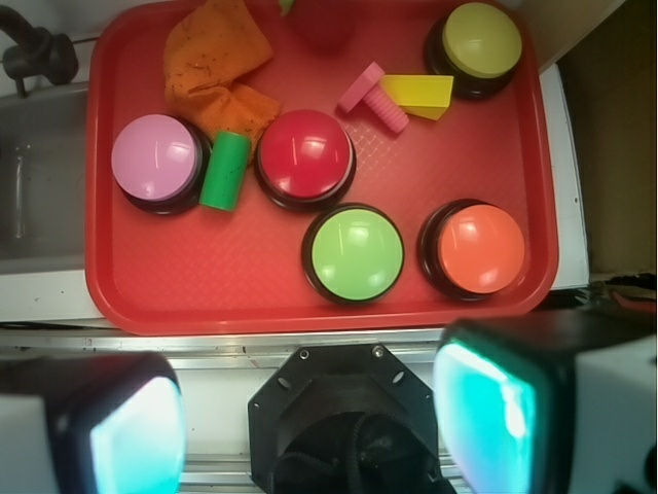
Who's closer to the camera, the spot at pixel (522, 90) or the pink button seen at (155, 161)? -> The pink button seen at (155, 161)
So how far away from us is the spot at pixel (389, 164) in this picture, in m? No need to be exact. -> 0.30m
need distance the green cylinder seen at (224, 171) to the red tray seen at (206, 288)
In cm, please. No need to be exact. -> 10cm
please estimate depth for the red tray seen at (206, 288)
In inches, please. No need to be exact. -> 11in
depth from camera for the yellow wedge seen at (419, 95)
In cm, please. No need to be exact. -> 28cm
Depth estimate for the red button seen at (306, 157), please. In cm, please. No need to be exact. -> 26cm
